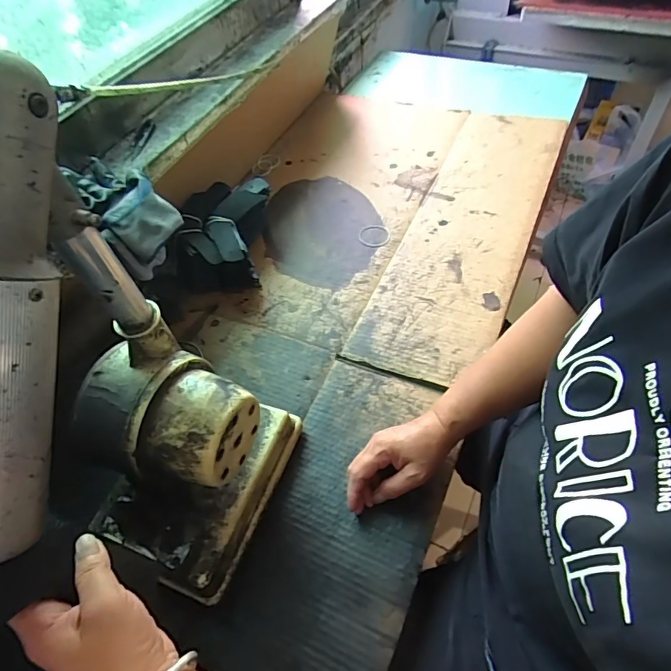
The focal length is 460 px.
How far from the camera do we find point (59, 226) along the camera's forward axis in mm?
296

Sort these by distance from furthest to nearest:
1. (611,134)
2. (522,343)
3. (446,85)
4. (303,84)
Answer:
1. (611,134)
2. (446,85)
3. (303,84)
4. (522,343)

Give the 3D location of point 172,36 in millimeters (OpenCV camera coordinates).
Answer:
(-277, -510, 782)

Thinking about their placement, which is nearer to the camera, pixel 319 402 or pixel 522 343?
pixel 522 343

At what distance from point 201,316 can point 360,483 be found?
1.230ft

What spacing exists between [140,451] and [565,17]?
1309 mm

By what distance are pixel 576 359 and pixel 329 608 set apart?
0.351 meters

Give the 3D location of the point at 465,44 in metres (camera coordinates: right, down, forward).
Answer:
(0.376, -0.843, 1.328)

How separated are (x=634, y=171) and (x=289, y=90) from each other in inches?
29.93

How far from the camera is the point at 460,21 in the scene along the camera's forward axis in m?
1.316

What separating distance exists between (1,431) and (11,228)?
106mm

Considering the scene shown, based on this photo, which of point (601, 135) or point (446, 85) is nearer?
point (446, 85)

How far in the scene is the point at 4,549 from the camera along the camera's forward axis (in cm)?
25.9

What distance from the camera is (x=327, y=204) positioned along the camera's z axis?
2.795 ft

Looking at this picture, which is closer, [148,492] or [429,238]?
[148,492]

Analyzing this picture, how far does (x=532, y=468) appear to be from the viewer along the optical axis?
414mm

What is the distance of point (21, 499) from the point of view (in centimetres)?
25.9

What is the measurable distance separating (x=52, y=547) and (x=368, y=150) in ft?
2.791

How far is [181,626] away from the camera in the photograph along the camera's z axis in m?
0.458

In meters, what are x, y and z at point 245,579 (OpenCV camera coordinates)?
(-0.097, 0.260, 0.490)

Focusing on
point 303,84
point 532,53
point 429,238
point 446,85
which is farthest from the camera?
point 532,53

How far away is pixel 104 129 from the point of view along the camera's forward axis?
71.7 centimetres

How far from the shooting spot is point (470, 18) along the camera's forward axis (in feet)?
4.314
